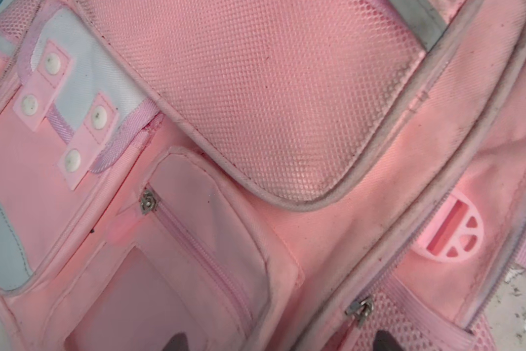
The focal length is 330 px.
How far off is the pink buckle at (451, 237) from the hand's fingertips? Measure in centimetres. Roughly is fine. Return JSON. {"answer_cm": 11}
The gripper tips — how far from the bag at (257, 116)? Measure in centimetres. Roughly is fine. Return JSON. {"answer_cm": 9}
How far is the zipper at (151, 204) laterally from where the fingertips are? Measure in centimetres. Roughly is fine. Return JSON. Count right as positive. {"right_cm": -7}
